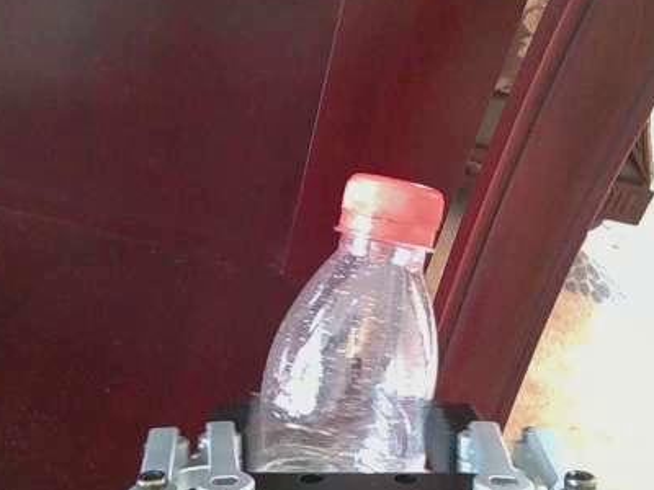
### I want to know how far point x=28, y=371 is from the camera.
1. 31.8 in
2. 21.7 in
2

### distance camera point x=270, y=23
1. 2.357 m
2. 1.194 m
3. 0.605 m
3

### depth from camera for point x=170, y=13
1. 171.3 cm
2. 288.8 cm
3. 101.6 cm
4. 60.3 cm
4

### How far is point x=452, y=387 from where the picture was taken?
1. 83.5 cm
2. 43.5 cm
2

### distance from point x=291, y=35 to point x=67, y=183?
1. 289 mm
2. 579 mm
1

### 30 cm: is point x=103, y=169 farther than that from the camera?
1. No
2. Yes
2

